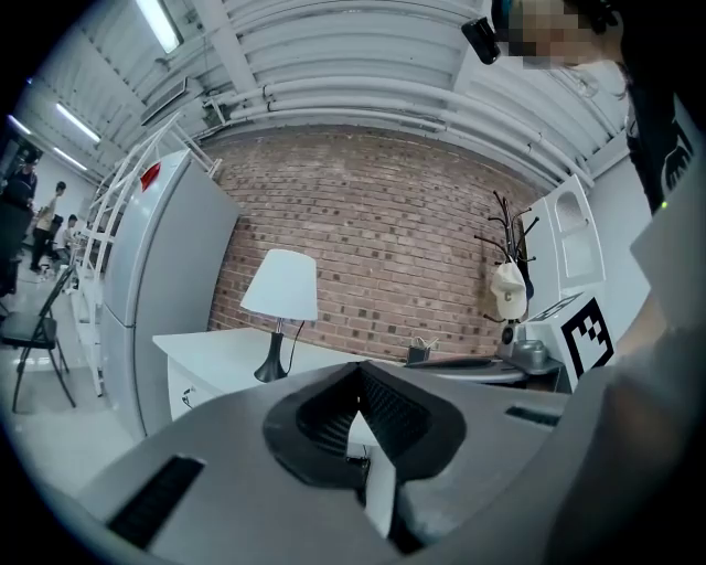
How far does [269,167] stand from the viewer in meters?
1.131

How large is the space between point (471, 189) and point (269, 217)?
1.519 metres

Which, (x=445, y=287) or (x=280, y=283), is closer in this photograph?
(x=280, y=283)

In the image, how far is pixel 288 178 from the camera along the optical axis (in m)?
1.097

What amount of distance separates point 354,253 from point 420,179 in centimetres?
75.7

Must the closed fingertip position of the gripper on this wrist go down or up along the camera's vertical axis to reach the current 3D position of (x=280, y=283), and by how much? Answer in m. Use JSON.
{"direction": "up", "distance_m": 0.047}

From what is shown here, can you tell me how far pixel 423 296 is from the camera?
0.920 meters

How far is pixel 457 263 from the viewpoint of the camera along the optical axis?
946 millimetres

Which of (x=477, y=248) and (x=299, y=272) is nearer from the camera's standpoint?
(x=299, y=272)

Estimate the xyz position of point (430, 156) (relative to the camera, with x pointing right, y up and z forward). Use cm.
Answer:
(62.0, 101.6, 110.4)

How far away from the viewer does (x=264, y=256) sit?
0.993m

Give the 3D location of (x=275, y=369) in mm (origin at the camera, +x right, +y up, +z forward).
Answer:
(-230, -258, 423)

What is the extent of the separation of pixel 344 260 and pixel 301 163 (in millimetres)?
890

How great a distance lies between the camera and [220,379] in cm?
32.7

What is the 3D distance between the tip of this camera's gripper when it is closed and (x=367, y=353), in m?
0.845

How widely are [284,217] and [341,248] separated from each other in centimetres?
46.3

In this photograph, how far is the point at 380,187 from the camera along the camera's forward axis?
105.3 centimetres

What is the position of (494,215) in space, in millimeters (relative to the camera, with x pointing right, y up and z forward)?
(1063, 492, 998)

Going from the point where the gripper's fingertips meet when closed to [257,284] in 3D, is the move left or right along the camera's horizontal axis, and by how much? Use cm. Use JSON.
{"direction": "left", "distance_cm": 25.0}

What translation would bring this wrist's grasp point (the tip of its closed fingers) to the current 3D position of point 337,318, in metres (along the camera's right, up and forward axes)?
(-0.107, -0.160, 0.805)

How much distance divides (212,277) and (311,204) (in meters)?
0.804

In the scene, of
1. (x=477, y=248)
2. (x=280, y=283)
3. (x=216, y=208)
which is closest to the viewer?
(x=280, y=283)

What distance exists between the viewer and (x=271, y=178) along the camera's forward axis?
43.56 inches

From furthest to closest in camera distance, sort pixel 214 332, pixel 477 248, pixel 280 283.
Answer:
pixel 477 248
pixel 214 332
pixel 280 283

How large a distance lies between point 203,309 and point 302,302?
0.918 metres

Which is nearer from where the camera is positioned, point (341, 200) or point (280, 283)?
point (280, 283)

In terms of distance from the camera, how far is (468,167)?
42.62 inches
